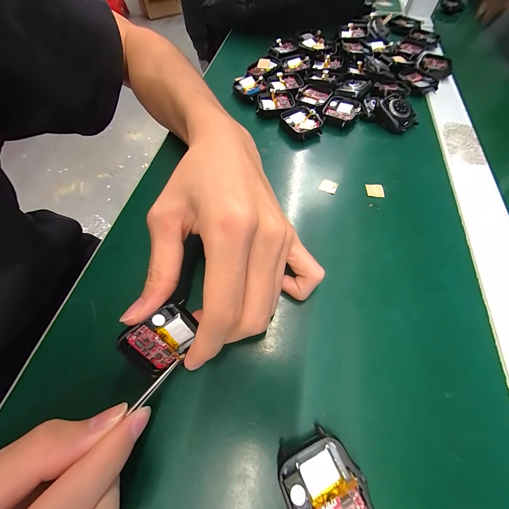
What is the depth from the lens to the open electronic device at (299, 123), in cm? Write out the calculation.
Opposite edges: (279, 122), (323, 122)
Actual size across the view ~ 4.9 cm
Size in the image = 323 - 279 = 44 px
Focal length ~ 220 px
Distance = focal length * actual size / size in the image = 220 * 4.9 / 44 = 24.5 cm
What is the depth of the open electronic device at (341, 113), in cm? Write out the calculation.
Opposite edges: (323, 108), (358, 117)
Actual size across the view ~ 4.2 cm
Size in the image = sqrt((358 - 323)**2 + (117 - 108)**2) = 36 px
Distance = focal length * actual size / size in the image = 220 * 4.2 / 36 = 25.7 cm
